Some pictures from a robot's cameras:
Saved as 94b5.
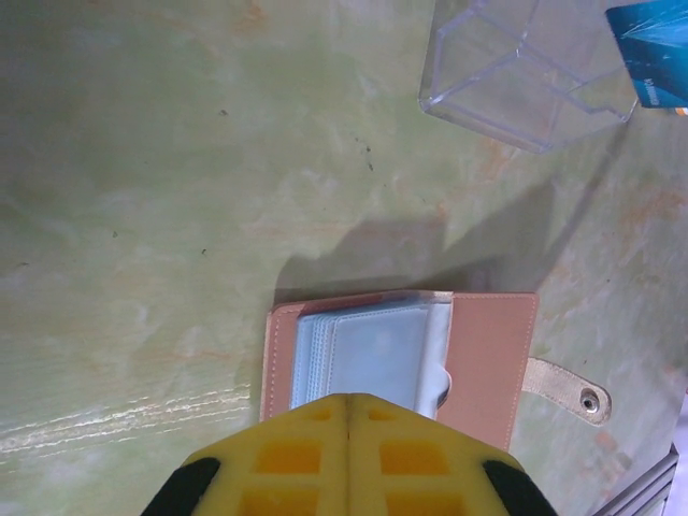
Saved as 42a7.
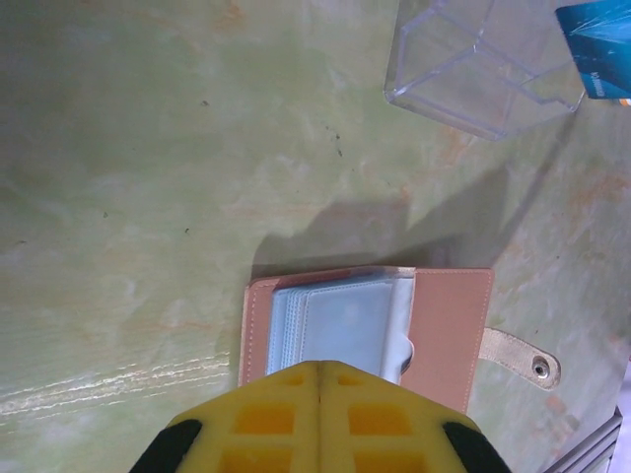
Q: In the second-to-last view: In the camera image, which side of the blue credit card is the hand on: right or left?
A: left
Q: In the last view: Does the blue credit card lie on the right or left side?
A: right
